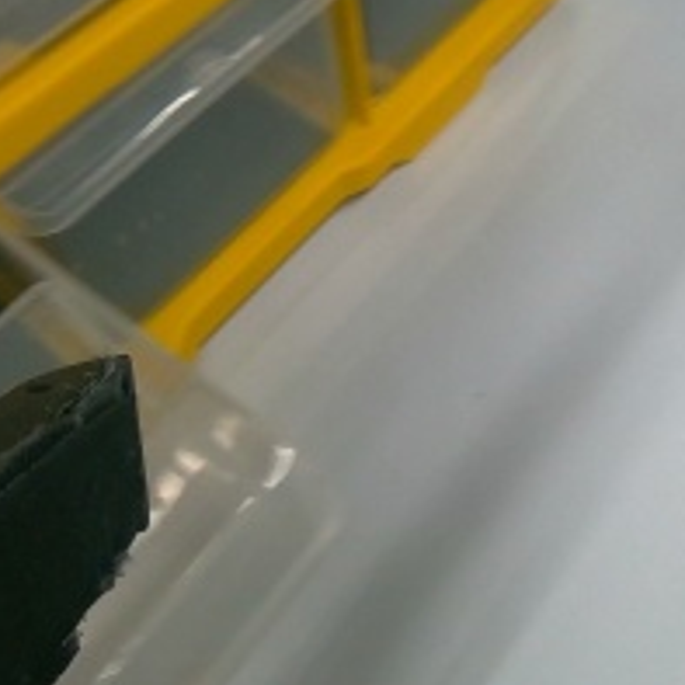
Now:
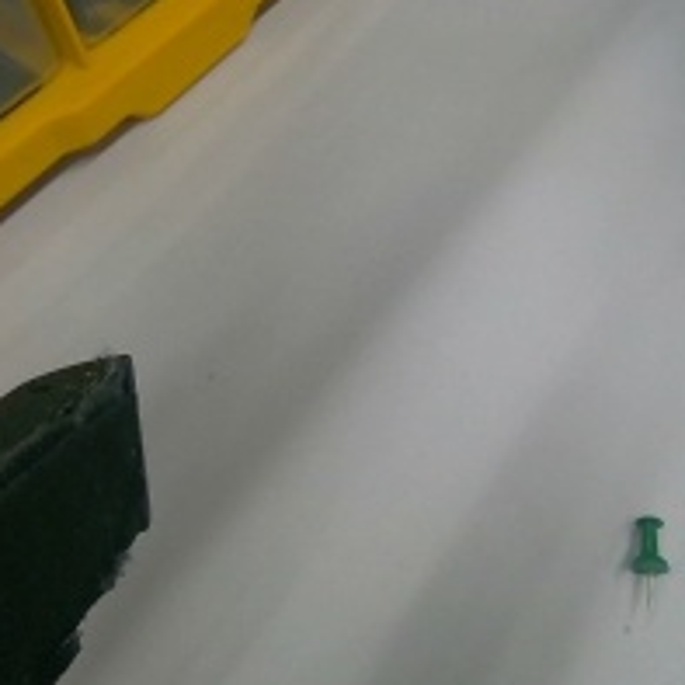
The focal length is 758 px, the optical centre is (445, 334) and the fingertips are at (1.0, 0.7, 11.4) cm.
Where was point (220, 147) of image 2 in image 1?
[467, 191]
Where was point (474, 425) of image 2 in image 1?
out of view
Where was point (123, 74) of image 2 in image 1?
[398, 130]
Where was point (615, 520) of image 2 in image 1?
out of view
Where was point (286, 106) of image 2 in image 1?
[520, 154]
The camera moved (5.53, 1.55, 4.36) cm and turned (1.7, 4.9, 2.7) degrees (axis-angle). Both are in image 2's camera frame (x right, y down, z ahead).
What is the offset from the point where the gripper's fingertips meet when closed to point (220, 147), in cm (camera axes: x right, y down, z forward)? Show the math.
In image 1: (467, 191)
Lens distortion: small
Corrected for the turn = (467, 191) rotated by (-1.7, -4.9, -2.7) degrees = (396, 215)
Parallax in x = 396 − 220 = 176 px
Pixels from centre = 396 − 445 = -49 px
Depth = (focal length × move right − pixels from centre × move ahead) / parallax = (758 × 5.53 − (-49) × 4.36) / 176 = (4191.74 − (-213.64)) / 176 = 4405.38 / 176 = 25.0 cm
Right of the camera = (x − centre x) × depth / focal length = (220 − 445) × 25.0 / 758 = -7.4 cm
Down from the camera = (y − centre y) × depth / focal length = (147 − 334) × 25.0 / 758 = -6.2 cm
From the fingertips = (right, down, depth) − fingertips = (-7.4, -6.2, 25.0) − (1.0, 0.7, 11.4) = (-8.4, -6.9, 13.6) cm
If I closed now, would that point be between the fingertips? no
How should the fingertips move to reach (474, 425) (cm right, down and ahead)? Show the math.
In image 1: out of view, so can't triangulate
Depth by eye ≈ 20.6 cm
Right of the camera = (x − centre x) × depth / focal length = (474 − 445) × 20.6 / 758 = 0.8 cm
Down from the camera = (y − centre y) × depth / focal length = (425 − 334) × 20.6 / 758 = 2.5 cm
From the fingertips = (right, down, depth) − fingertips = (0.8, 2.5, 20.6) − (1.0, 0.7, 11.4) = (-0.2, 1.8, 9.2) cm
If I closed now, would that point be between the fingertips? no
